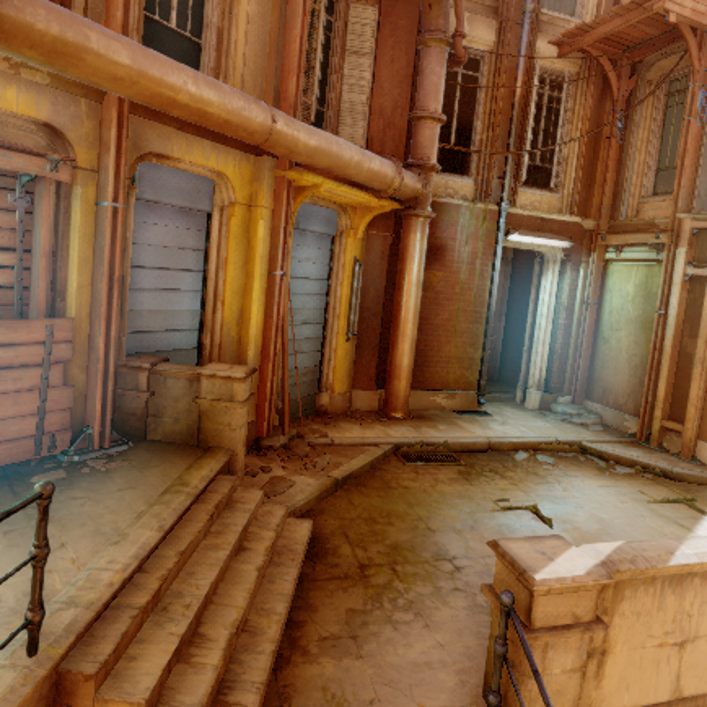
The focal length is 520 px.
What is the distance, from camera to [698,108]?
373 inches

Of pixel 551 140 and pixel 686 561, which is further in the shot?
pixel 551 140

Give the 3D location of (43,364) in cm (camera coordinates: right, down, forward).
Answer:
(-324, 9, 549)

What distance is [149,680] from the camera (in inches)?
132

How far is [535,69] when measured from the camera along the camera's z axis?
10927 millimetres

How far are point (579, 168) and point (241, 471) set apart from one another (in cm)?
988

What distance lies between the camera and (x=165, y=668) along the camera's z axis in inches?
137

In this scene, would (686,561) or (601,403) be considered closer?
(686,561)

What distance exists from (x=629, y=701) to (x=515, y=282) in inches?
437

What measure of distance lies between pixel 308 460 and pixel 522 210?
715cm

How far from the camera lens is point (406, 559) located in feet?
19.0

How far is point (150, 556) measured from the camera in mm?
4395

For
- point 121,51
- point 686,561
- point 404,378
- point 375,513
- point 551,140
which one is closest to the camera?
point 686,561

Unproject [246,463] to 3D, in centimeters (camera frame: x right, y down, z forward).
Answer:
(-153, 156, 765)

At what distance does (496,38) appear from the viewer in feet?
34.6

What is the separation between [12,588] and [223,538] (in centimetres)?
176

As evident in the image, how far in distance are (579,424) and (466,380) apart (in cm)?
259

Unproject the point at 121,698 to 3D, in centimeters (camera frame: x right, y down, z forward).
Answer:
(-135, 200, 321)

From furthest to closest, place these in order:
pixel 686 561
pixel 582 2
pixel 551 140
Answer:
pixel 551 140, pixel 582 2, pixel 686 561

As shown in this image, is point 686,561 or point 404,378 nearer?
point 686,561

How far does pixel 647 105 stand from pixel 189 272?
10.6 meters

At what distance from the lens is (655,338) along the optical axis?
405 inches

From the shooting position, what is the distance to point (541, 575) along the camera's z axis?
11.4 ft
